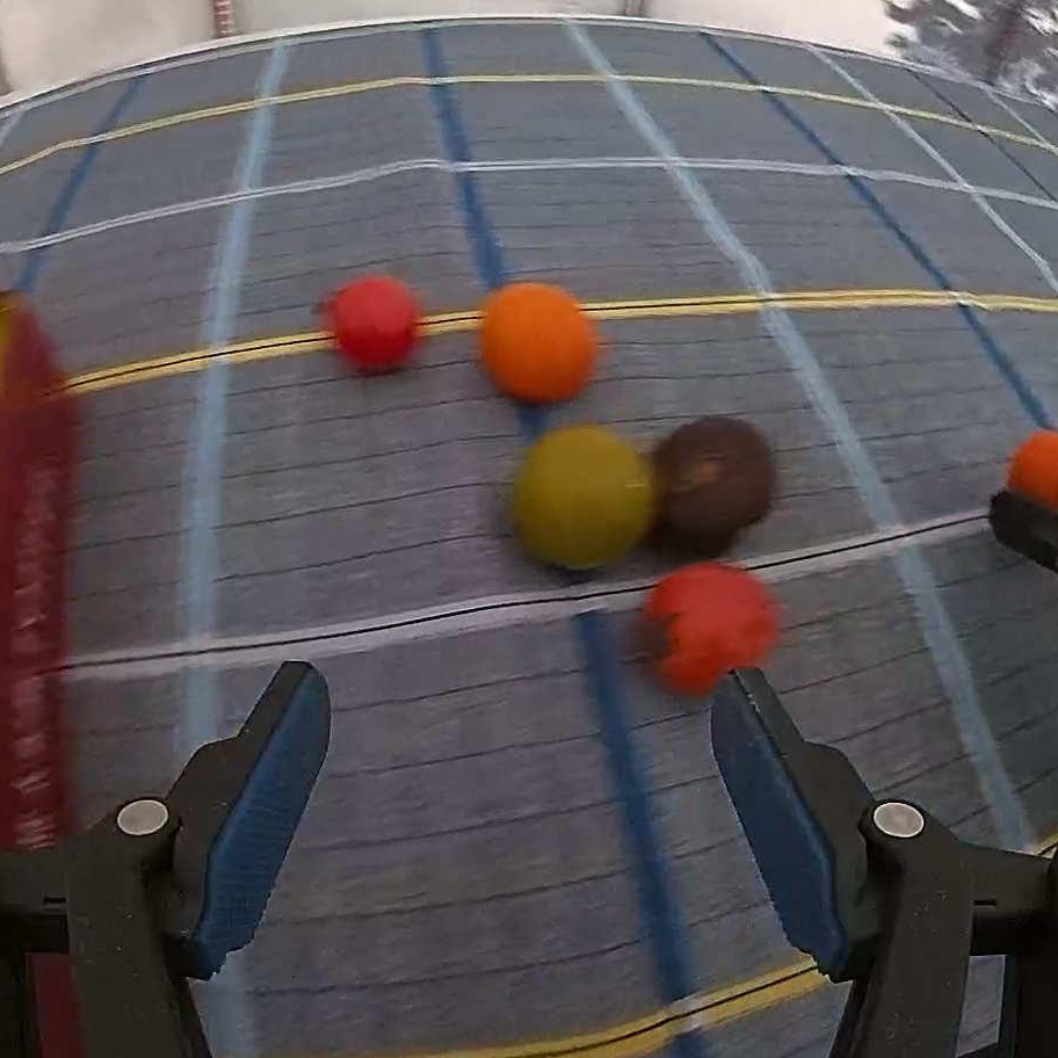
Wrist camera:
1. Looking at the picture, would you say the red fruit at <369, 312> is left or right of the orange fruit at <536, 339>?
left
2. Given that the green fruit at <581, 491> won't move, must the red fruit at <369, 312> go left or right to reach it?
right
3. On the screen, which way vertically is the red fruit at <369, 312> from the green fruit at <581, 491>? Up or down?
up
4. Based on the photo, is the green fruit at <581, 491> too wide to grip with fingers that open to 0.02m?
Yep.
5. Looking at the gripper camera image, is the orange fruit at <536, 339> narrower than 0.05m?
Yep.
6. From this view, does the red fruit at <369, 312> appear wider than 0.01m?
Yep.
